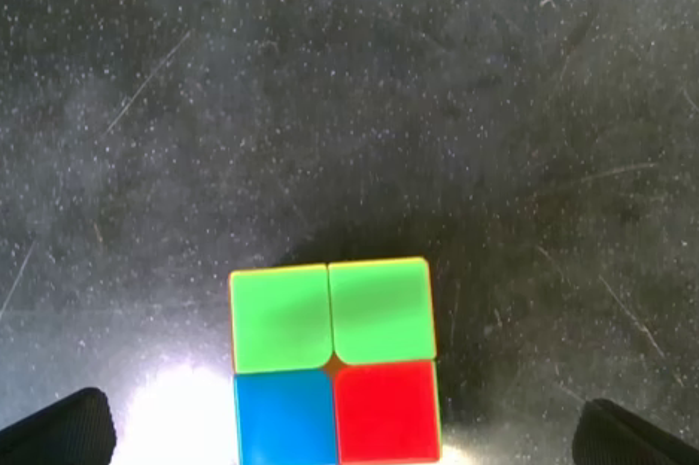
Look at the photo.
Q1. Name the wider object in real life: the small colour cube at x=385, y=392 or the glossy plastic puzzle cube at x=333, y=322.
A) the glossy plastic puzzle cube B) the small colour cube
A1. A)

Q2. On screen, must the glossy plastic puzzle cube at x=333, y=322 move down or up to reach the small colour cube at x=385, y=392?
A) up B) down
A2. B)

